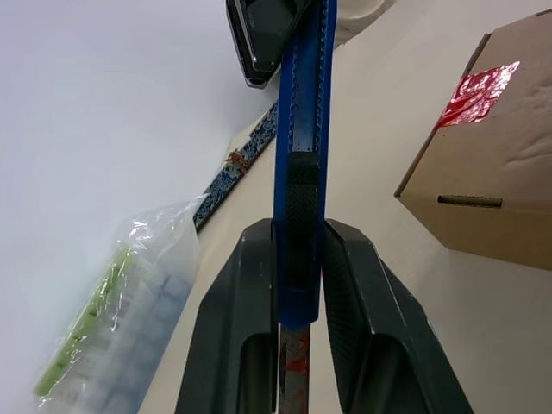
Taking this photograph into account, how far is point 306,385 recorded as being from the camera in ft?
0.330

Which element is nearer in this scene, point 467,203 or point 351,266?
point 351,266

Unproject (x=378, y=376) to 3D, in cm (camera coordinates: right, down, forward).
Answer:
(1.9, 3.1, 6.1)

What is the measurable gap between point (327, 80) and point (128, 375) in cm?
50.9

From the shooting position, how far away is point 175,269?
1.813 ft

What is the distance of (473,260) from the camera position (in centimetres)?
19.0

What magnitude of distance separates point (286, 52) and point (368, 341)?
7.5 centimetres

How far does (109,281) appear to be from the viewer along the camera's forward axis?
1.575 ft

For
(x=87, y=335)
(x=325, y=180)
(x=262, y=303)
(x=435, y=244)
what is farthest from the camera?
(x=87, y=335)

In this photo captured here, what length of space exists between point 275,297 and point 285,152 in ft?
0.132

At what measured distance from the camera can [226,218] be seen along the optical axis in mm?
585

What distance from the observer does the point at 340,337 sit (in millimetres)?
73

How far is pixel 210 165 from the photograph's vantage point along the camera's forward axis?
78.2 cm

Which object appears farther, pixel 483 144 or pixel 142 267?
pixel 142 267

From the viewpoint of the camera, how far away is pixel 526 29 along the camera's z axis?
0.594 feet

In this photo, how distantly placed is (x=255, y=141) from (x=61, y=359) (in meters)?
0.449

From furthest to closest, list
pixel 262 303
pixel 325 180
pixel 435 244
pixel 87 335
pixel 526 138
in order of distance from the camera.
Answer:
pixel 87 335, pixel 435 244, pixel 526 138, pixel 325 180, pixel 262 303

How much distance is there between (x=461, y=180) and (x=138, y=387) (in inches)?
19.50

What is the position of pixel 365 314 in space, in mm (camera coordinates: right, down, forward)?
(16, 19, 61)

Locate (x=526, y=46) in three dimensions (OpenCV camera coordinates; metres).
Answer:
(0.130, -0.085, 0.174)

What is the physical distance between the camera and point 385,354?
2.34 inches

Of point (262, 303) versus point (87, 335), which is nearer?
point (262, 303)

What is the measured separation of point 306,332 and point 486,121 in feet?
0.455
